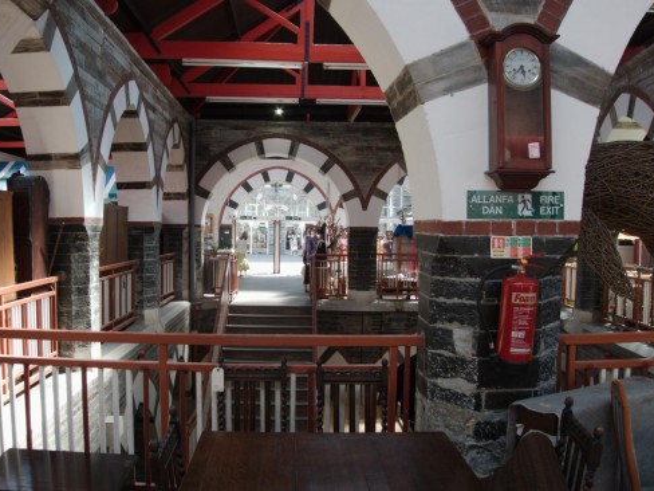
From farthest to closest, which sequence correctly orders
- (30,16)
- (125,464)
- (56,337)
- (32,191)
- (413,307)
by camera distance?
(413,307)
(32,191)
(30,16)
(56,337)
(125,464)

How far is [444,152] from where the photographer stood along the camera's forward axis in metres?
2.58

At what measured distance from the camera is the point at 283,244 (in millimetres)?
25099

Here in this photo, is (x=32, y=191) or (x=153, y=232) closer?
(x=32, y=191)

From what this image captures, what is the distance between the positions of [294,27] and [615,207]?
441cm

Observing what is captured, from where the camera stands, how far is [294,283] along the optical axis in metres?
11.4

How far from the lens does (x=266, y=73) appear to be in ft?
28.7

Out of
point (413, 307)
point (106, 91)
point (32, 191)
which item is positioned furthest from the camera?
point (413, 307)

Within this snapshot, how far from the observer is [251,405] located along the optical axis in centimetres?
245

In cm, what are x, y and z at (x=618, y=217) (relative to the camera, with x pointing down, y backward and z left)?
(-17, -303, -181)

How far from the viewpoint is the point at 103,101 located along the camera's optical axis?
4.77m

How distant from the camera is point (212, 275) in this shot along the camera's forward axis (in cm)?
998

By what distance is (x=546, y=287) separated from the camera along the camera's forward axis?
8.98 ft

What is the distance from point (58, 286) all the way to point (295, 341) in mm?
3163

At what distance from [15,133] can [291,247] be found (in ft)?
54.3

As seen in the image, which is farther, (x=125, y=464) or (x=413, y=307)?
(x=413, y=307)

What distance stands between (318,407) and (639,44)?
756cm

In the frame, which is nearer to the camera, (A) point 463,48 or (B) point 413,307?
(A) point 463,48

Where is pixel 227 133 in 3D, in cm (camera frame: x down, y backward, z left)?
(-235, -942, 211)

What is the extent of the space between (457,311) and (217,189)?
1223cm

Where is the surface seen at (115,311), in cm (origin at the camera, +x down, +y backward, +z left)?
(89, -585, 282)

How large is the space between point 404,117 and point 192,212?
717 centimetres

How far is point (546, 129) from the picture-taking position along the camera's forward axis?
2504 millimetres
